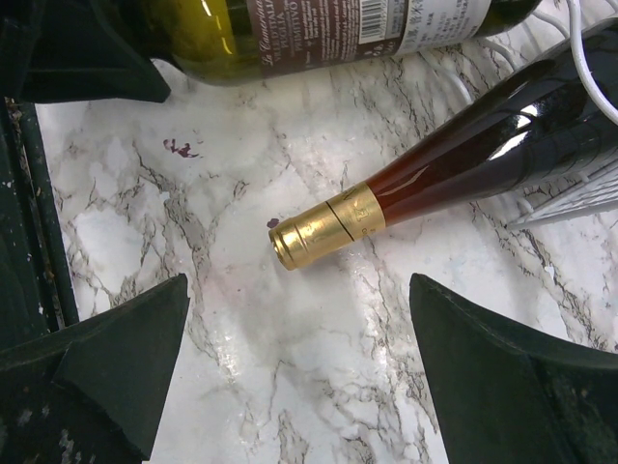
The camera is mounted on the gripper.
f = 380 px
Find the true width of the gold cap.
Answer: Maybe 2.7 cm.
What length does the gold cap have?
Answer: I'd put the gold cap at 6.2 cm.
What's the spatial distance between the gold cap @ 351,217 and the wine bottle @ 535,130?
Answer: Close to 10.8 cm.
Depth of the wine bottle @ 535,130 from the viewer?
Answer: Approximately 19.8 cm.
